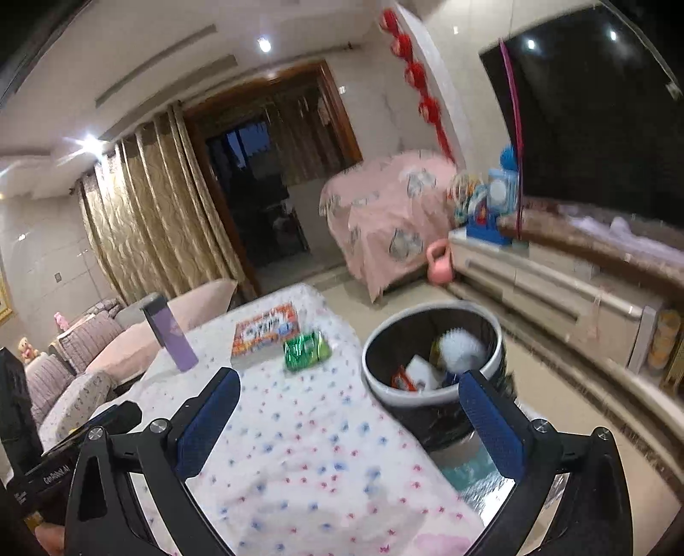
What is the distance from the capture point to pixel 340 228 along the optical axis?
1.949 meters

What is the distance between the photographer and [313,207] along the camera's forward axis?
138.05 inches

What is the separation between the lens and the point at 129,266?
1.993 metres

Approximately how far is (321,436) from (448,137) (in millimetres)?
1689

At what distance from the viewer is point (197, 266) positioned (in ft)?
7.189

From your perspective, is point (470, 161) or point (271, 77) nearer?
point (470, 161)

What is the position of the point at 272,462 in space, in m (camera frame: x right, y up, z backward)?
(-0.092, -0.210, -0.268)

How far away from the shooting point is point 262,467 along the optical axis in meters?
0.263

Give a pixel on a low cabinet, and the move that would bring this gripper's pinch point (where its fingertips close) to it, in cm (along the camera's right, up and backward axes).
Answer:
(556, 295), offset (71.7, 2.8, -56.7)

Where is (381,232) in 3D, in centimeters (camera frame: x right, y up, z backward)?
(19.2, 34.9, -147.8)

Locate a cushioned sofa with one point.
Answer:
(86, 355)

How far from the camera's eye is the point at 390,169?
174.6cm

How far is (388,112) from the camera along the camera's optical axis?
2048 millimetres

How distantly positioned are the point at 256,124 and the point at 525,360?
393.7cm

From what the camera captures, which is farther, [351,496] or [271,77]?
[271,77]

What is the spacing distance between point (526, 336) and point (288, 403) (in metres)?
0.984

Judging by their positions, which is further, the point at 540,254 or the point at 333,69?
the point at 333,69

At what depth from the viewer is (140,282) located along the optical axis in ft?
6.811

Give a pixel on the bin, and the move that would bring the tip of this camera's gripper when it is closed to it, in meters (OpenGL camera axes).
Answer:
[432,372], offset (0.142, -0.098, -0.287)

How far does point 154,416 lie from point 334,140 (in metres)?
3.741
